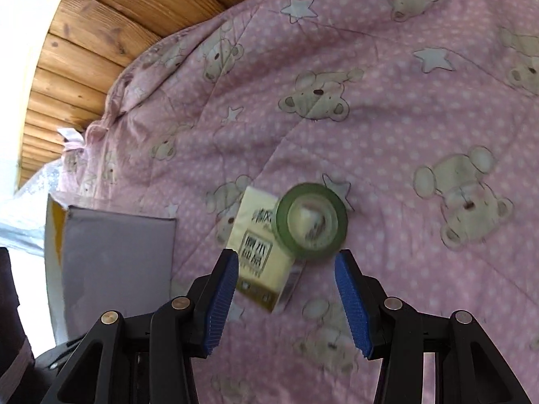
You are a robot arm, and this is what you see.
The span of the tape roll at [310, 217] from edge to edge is 47 mm.
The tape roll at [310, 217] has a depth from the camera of 153 mm.
